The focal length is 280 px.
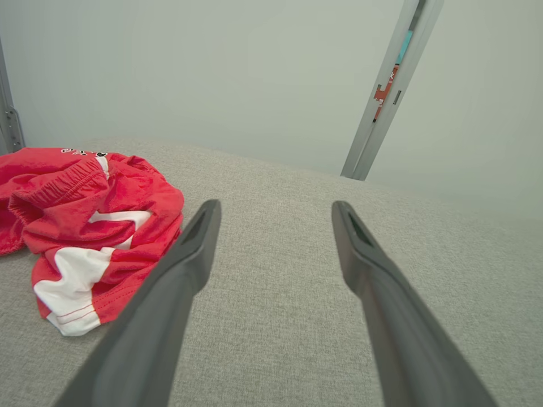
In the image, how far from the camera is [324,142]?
0.76 m

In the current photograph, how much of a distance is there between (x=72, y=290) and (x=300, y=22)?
67.1cm

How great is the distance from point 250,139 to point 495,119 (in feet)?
2.11

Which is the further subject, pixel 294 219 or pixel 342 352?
pixel 294 219

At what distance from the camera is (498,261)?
349mm

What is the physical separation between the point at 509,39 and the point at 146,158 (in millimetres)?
826

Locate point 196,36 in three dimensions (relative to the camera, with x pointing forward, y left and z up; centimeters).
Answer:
(63.3, 17.8, 39.9)

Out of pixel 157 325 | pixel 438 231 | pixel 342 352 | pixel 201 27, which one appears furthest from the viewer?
pixel 201 27

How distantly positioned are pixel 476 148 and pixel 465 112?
4.51 inches

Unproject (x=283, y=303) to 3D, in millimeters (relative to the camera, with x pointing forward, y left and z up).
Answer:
(232, -10, -83)

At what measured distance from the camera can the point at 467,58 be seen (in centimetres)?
63.7

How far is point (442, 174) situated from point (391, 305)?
86.9 centimetres

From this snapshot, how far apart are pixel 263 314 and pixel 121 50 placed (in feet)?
2.41

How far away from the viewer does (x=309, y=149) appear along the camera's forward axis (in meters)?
0.77

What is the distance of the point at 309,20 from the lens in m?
0.61

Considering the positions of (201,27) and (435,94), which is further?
(435,94)

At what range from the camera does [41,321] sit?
181 millimetres

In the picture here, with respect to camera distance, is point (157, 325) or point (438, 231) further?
point (438, 231)

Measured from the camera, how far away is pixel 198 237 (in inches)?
3.36

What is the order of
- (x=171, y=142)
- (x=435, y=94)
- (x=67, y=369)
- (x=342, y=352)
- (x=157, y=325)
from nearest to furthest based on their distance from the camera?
(x=157, y=325), (x=67, y=369), (x=342, y=352), (x=171, y=142), (x=435, y=94)

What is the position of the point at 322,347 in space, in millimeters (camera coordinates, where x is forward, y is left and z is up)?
(209, -38, -107)

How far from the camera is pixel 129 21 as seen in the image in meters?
0.62

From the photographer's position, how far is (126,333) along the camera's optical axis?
2.33 inches
